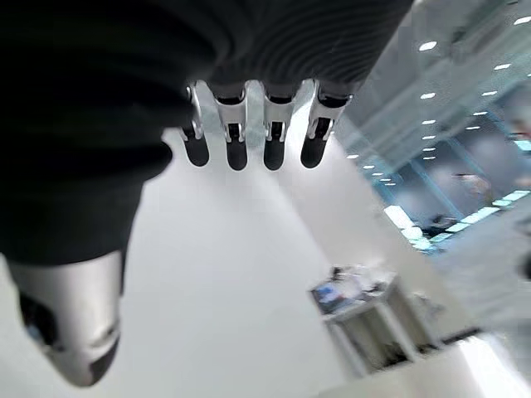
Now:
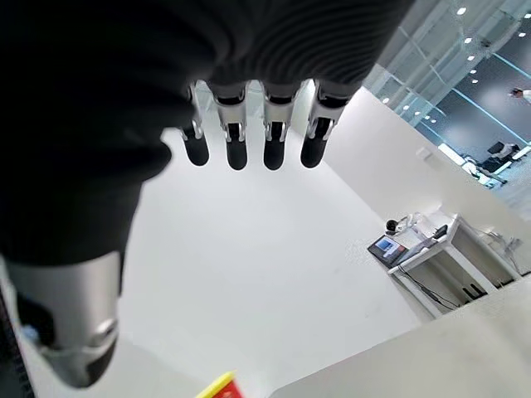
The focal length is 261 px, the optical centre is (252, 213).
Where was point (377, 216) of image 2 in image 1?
[325, 261]
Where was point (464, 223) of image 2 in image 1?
[401, 283]
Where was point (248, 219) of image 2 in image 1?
[195, 239]
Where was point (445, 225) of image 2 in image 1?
[384, 282]
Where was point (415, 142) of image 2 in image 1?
[368, 199]
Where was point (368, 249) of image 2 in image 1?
[311, 292]
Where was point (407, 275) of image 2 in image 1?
[341, 325]
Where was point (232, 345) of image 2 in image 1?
[139, 377]
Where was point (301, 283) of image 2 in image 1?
[235, 316]
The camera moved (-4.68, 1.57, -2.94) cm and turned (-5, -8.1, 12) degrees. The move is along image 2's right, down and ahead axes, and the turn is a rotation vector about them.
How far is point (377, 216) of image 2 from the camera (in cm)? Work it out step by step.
Same point in image 1: (325, 261)
Lens distortion: small
Without the rotation = (325, 261) rotated by (5, 8.1, -12) degrees = (372, 219)
Parallax in x = 372 − 377 = -5 px, too small to triangulate
Depth ≈ 181.0 cm
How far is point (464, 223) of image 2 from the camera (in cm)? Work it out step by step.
Same point in image 1: (401, 283)
Lens distortion: small
Without the rotation = (401, 283) rotated by (5, 8.1, -12) degrees = (462, 226)
Parallax in y = 226 − 223 = 3 px, too small to triangulate
Depth ≈ 160.7 cm
